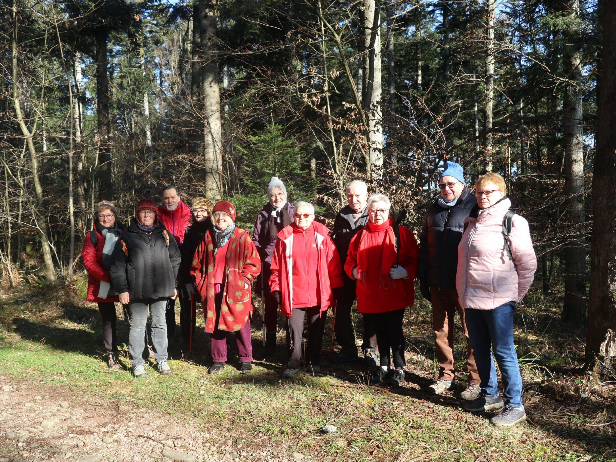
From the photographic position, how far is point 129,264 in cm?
473

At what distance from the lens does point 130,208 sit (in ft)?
57.6

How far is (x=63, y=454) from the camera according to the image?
315cm

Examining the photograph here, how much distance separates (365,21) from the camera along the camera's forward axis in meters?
8.16

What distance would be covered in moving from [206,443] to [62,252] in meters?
11.6

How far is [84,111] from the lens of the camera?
66.1ft

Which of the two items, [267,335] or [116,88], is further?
[116,88]

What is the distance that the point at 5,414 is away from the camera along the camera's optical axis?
3.88 meters

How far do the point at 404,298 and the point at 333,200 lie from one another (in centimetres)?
319

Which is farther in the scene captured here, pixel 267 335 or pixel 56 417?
pixel 267 335

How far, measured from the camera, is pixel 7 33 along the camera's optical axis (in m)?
9.73

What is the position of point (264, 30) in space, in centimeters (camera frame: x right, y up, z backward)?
(-120, 548, -1158)

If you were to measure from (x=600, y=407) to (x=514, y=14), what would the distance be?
308 inches

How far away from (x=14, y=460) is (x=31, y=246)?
12.1 meters

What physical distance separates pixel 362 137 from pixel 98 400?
207 inches

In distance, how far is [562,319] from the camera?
366 inches

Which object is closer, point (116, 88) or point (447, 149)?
point (447, 149)

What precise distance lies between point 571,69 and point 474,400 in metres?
7.36

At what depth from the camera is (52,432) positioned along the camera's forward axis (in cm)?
353

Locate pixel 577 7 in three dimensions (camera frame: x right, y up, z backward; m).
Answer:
(5.20, 4.31, -8.18)

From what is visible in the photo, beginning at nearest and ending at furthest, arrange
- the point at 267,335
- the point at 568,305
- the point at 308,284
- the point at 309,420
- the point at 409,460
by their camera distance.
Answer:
the point at 409,460 < the point at 309,420 < the point at 308,284 < the point at 267,335 < the point at 568,305

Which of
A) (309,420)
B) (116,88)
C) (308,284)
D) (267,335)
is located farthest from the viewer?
(116,88)

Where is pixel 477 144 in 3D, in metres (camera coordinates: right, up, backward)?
(3.38, 1.73, -8.45)
